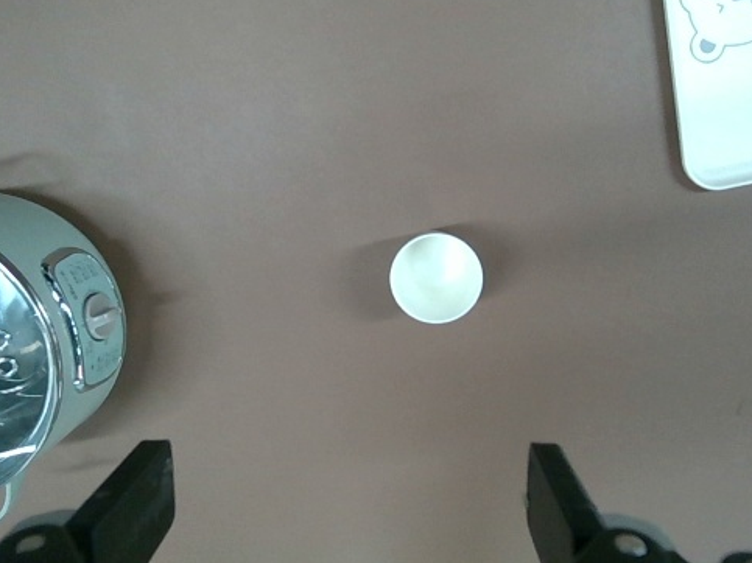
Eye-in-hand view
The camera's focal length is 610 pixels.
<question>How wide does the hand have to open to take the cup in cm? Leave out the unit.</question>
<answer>7.8</answer>
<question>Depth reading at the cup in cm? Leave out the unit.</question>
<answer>54.6</answer>
